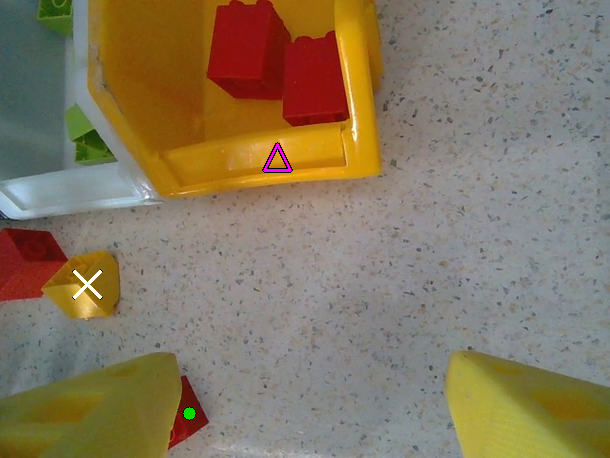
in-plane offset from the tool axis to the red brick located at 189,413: Left by 69 millimeters and down by 115 millimeters
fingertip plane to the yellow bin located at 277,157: 106 millimeters
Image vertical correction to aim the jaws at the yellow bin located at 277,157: Up
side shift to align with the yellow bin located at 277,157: Left by 15 millimeters
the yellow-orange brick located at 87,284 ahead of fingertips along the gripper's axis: 119 millimeters
